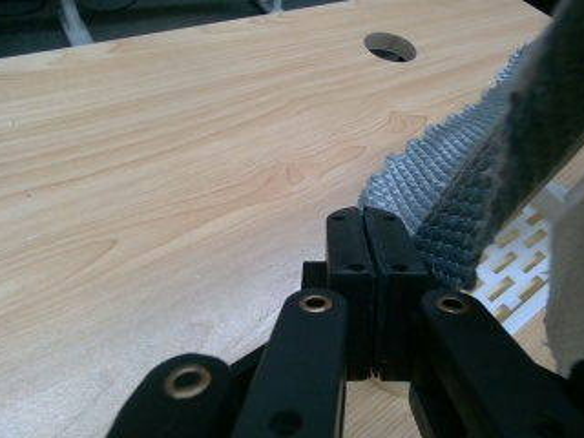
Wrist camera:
**Work out which of point (422, 413) and point (143, 347) is closer to the camera.
A) point (143, 347) B) point (422, 413)**
B) point (422, 413)

**Estimate the true distance between point (143, 347) and point (219, 300).
A) 0.020 metres B) 0.038 metres C) 0.072 metres**
B) 0.038 metres

**how far away is point (453, 409) from the camera in this shot
A) 0.035 metres B) 0.061 metres C) 0.020 metres**
B) 0.061 metres

**Which one is deeper in the image, point (477, 311) or point (219, 300)?
A) point (477, 311) B) point (219, 300)**
B) point (219, 300)

**From this vantage point, how far off is point (103, 247)?
A) 0.443 metres B) 0.975 metres C) 0.202 metres**
C) 0.202 metres

